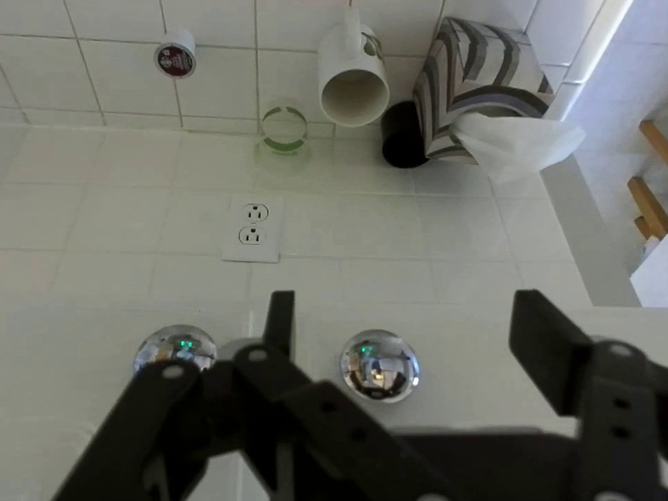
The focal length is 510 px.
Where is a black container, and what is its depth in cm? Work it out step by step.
Pixel: (401, 131)
Endpoints: (393, 105), (408, 168)
Size in the image = √((408 − 393)² + (168 − 105)²) = 65 px
Actual size ≈ 8.8 cm
Depth = focal length × actual size / size in the image = 510 × 8.8 / 65 = 69.0 cm
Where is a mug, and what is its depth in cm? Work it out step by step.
Pixel: (355, 91)
Endpoints: (318, 73), (382, 60)
Size in the image = √((382 − 318)² + (73 − 60)²) = 65 px
Actual size ≈ 7.3 cm
Depth = focal length × actual size / size in the image = 510 × 7.3 / 65 = 57.3 cm
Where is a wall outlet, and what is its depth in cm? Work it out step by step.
Pixel: (252, 228)
Endpoints: (224, 226), (280, 230)
Size in the image = √((280 − 224)² + (230 − 226)²) = 56 px
Actual size ≈ 7.2 cm
Depth = focal length × actual size / size in the image = 510 × 7.2 / 56 = 65.6 cm
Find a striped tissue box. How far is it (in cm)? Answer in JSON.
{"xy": [481, 77], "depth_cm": 54.5}
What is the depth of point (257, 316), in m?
0.22
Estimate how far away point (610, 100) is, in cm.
184.3
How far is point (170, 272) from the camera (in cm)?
60.6
